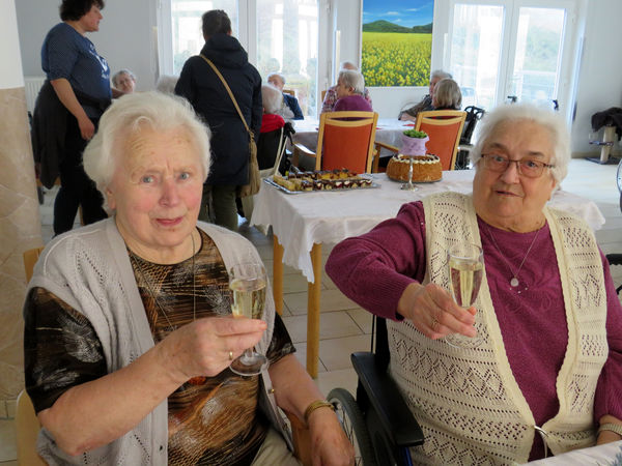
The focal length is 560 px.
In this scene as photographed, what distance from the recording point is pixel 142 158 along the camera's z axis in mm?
1182

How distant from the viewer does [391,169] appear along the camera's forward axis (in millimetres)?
2914

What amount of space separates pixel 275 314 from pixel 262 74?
646cm

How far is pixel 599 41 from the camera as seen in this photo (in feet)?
28.3

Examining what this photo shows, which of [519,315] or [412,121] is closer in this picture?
[519,315]

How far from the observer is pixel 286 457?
1310 mm

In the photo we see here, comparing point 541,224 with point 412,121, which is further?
point 412,121

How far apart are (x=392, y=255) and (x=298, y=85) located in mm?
6666

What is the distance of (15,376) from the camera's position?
221 cm

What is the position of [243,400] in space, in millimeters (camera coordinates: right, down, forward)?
(-156, 385, 1282)

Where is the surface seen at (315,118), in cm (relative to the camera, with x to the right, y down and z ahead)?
(6, -136, 662)

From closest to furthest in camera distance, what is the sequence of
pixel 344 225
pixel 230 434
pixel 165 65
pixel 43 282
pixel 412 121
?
pixel 43 282 → pixel 230 434 → pixel 344 225 → pixel 412 121 → pixel 165 65

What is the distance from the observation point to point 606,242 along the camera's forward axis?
4.59 meters

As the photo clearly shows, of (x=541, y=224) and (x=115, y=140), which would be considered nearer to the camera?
(x=115, y=140)

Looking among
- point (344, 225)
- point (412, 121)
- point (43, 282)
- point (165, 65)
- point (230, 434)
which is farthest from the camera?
point (165, 65)

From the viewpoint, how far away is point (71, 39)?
10.2ft

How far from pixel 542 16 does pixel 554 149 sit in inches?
331

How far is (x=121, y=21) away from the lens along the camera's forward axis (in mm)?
6496

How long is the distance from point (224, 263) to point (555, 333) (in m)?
0.82

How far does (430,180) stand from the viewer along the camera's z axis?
2844 mm

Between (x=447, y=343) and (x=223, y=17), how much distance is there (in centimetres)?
261

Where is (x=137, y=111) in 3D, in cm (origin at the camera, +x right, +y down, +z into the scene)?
(-37, -26, 119)

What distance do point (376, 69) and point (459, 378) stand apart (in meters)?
6.99
